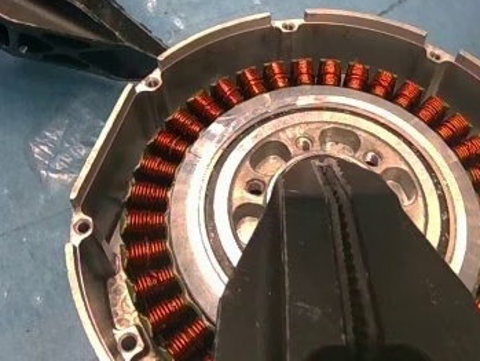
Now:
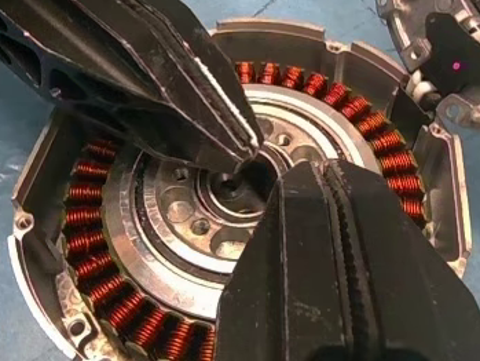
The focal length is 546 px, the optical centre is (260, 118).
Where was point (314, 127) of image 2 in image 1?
[407, 147]
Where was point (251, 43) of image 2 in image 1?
[340, 39]
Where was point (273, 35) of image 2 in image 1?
[369, 35]
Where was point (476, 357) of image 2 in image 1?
on the gripper
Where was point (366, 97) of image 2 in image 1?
[467, 117]
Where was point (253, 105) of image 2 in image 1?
[340, 113]
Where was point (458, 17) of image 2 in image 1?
out of view
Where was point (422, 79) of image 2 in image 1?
out of view
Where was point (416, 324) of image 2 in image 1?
on the gripper
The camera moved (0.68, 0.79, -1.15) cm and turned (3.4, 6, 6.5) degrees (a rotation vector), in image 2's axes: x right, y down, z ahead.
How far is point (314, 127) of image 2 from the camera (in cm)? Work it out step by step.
Same point in image 1: (407, 147)
Lens distortion: small
Corrected for the turn = (407, 147) rotated by (-3.4, -6, -6.5) degrees = (352, 165)
Parallax in x = 352 − 314 = 38 px
Pixels from centre = 352 − 260 = 92 px
Depth = (focal length × move right − pixels from centre × move ahead) / parallax = (546 × 0.68 − 92 × (-1.15)) / 38 = (371.28 − (-105.8)) / 38 = 477.08 / 38 = 12.6 cm
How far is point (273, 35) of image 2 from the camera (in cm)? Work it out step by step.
Same point in image 1: (369, 35)
Lens distortion: small
Corrected for the turn = (369, 35) rotated by (-3.4, -6, -6.5) degrees = (302, 60)
Parallax in x = 302 − 273 = 29 px
Pixels from centre = 302 − 260 = 42 px
Depth = (focal length × move right − pixels from centre × move ahead) / parallax = (546 × 0.68 − 42 × (-1.15)) / 29 = (371.28 − (-48.3)) / 29 = 419.58 / 29 = 14.5 cm
